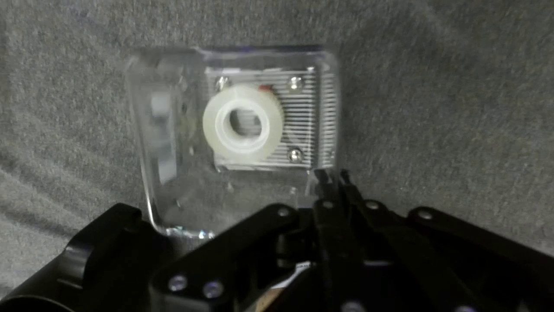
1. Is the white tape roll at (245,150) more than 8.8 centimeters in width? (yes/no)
No
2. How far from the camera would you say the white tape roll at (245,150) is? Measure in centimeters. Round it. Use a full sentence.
In this image, the depth of the white tape roll at (245,150) is roughly 25 centimeters.
